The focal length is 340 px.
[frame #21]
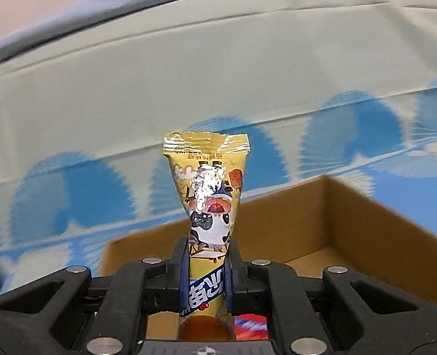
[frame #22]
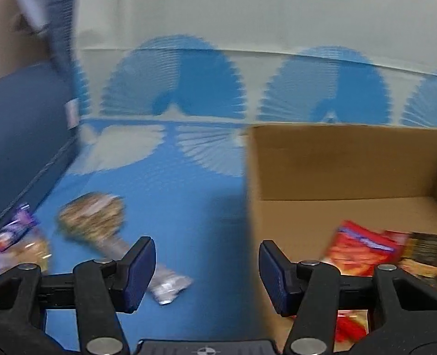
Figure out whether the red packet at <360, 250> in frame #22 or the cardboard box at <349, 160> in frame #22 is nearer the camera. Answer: Going with the red packet.
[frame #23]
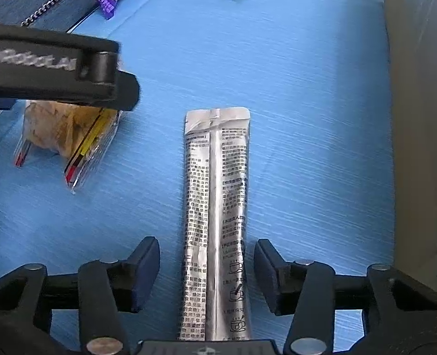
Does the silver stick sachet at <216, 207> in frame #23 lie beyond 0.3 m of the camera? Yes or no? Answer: no
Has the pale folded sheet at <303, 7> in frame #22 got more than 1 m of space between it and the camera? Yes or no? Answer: no
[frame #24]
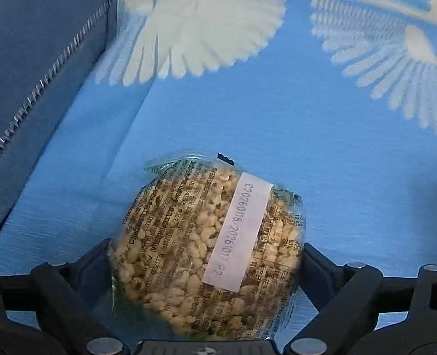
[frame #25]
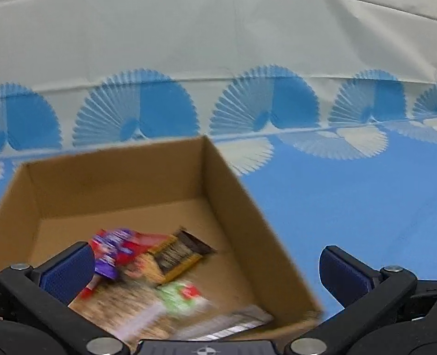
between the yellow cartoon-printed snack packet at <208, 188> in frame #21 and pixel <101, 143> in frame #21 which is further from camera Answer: Pixel <101, 143> in frame #21 is further.
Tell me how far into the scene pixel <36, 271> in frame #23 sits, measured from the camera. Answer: The camera is 0.085 m from pixel <36, 271> in frame #23.
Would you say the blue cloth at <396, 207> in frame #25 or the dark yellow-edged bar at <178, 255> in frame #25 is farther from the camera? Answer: The blue cloth, it's more distant.
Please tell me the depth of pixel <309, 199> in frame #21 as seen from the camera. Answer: 0.413 m.
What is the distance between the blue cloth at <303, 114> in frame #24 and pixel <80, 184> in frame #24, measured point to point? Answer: My estimate is 0.163 m.
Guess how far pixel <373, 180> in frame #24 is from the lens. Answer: I'd say 0.212 m.
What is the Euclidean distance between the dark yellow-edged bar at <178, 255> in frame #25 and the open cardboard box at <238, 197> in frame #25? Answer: Looks like 0.096 m.
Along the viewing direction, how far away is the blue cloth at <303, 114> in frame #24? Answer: Its depth is about 0.246 m.
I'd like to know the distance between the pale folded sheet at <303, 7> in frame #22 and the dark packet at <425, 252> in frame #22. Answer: Estimated: 0.490 m.
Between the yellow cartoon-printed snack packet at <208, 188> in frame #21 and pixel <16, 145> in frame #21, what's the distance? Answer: My estimate is 0.613 m.
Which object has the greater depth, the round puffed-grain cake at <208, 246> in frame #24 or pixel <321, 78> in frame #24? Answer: It would be pixel <321, 78> in frame #24.
